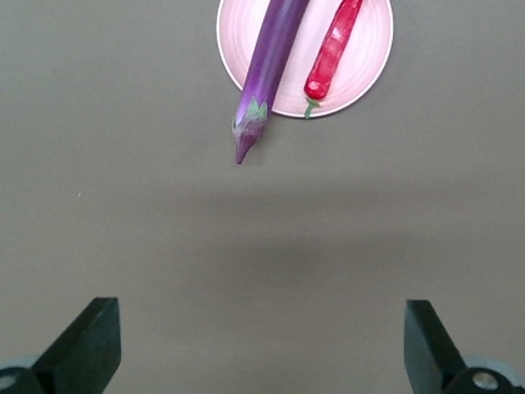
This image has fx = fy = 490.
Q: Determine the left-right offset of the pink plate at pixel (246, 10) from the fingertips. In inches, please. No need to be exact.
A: 2 left
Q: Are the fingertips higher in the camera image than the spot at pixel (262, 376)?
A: yes
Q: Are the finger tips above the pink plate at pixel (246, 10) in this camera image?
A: no
